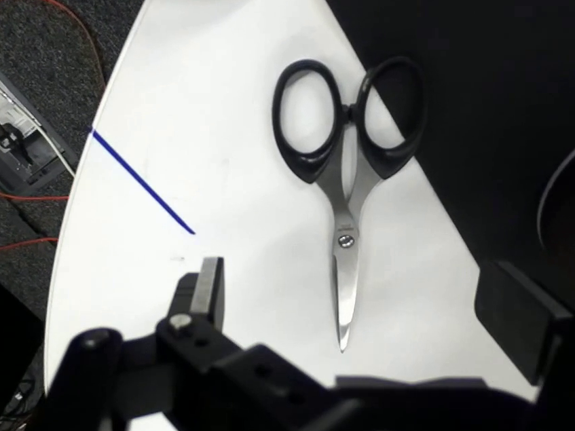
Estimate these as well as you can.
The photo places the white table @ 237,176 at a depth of 20 cm.
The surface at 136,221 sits 21 cm from the camera.
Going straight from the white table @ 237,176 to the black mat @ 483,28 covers 11 cm.
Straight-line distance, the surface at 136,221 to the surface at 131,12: 74 cm.
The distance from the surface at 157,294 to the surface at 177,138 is 9 cm.
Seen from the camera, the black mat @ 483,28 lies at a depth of 18 cm.
